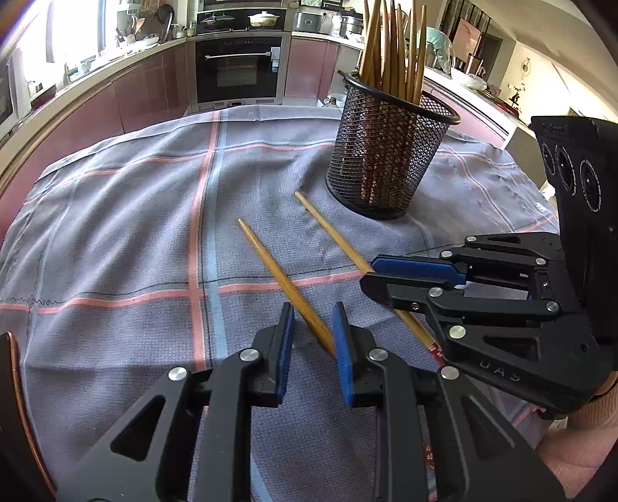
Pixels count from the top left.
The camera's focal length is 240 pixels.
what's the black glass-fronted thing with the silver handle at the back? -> It's a built-in oven.
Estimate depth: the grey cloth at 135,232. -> about 13.7 cm
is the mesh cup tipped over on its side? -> No, it's upright.
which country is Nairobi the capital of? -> Nairobi is the capital of Kenya.
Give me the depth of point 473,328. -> about 7.6 cm
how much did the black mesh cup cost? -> Can't tell the cup's price from a photo.
